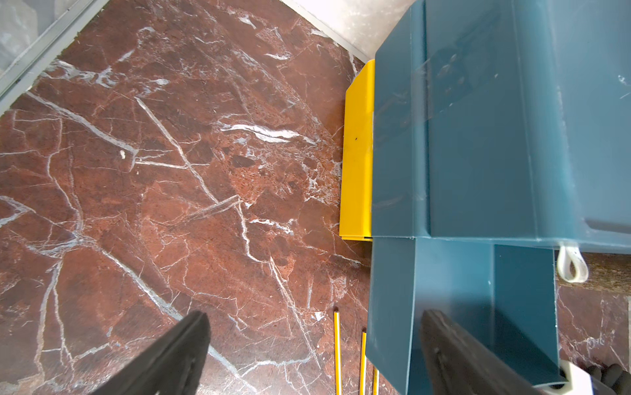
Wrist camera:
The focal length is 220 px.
1. Give me the direct distance from the yellow drawer seen at x=357, y=153 to point x=505, y=294. Measure in mm. A rough figure will do. Number only.
237
2. Which object has the greater depth, point x=512, y=220 or the yellow drawer seen at x=357, y=153?
yellow drawer seen at x=357, y=153
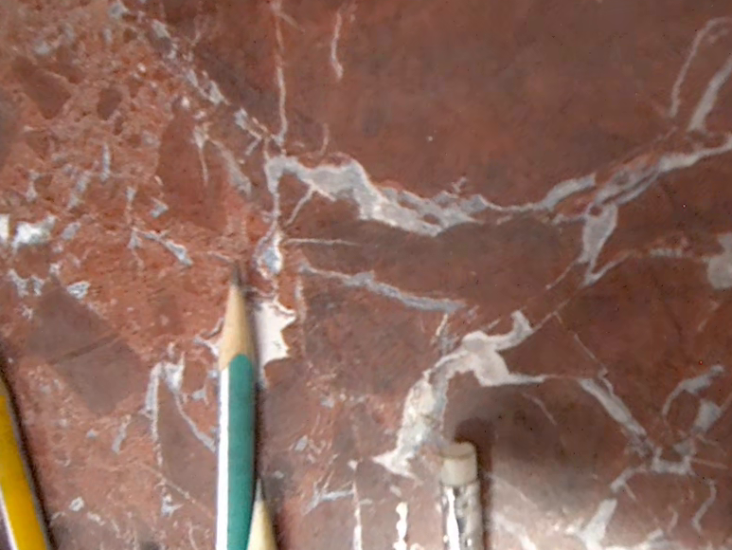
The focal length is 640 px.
3. Give me the direct distance from point x=631, y=479 to point x=425, y=426. Measure in mm. A rough figure will do. Number only.
41
4. Which object has the greater depth, point x=592, y=247 or point x=312, y=105?
point x=312, y=105
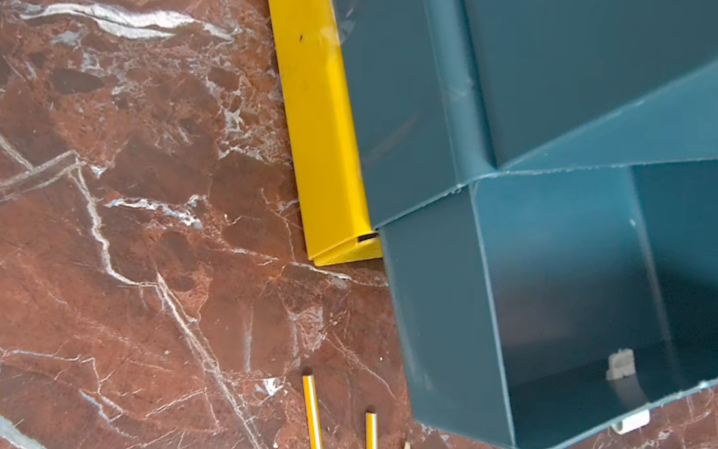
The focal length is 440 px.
5. Give me the direct distance from point x=446, y=209 to the yellow drawer seen at x=311, y=128. Measure in mm. A rough figure will do. Number only.
112
6. Which object has the greater depth, the yellow drawer seen at x=311, y=128 or point x=446, y=209?
yellow drawer seen at x=311, y=128
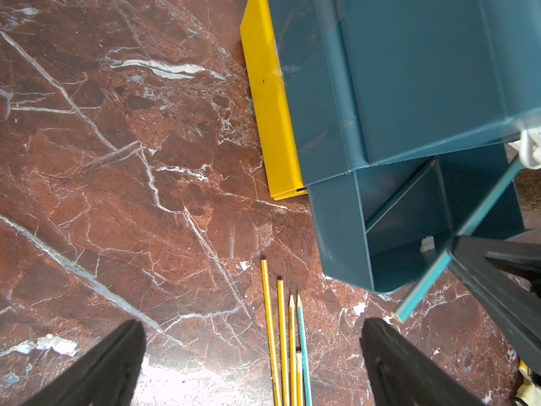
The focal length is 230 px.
7. Give me the direct distance from the counter seen at x=69, y=175 to the yellow drawer seen at x=265, y=106. Measure in mm. A rough figure will do. Number only.
207
8. Which object has the greater depth, point x=43, y=276 or point x=91, y=73?
point x=91, y=73
